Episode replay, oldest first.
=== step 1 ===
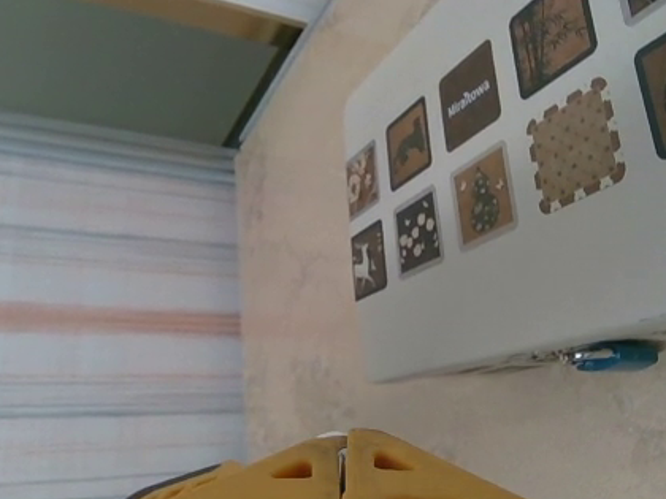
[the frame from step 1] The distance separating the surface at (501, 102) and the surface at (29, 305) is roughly sixty-nine centimetres.
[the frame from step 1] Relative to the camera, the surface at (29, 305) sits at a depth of seventy-seven centimetres.
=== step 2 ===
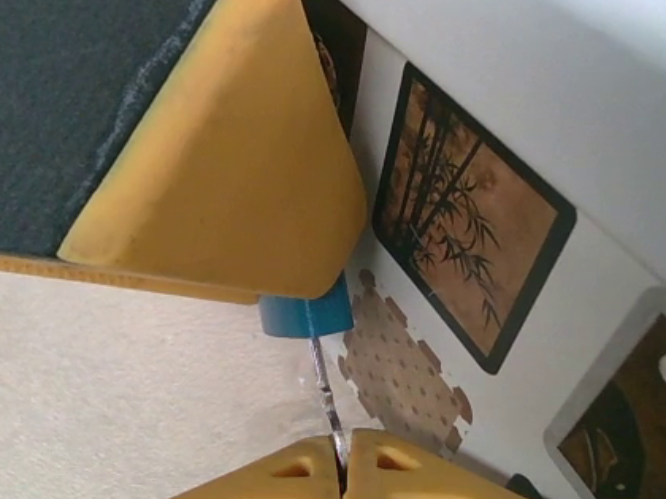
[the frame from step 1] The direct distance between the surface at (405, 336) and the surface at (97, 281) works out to sixty-one centimetres.
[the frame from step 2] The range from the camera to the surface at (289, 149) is seven centimetres.
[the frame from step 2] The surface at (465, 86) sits six centimetres from the camera.
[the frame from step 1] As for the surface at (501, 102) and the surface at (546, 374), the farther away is the surface at (546, 374).
